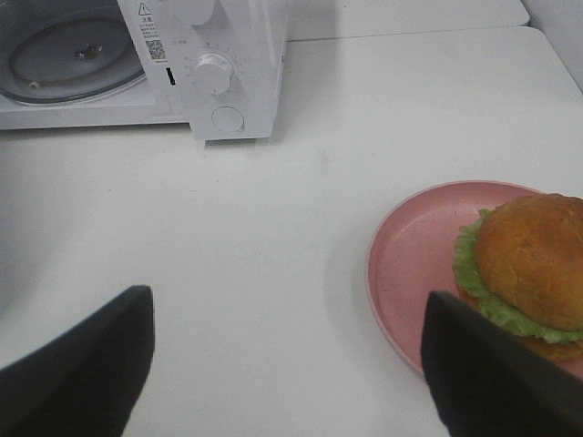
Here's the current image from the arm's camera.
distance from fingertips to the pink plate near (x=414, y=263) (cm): 30
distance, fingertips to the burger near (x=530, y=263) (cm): 23
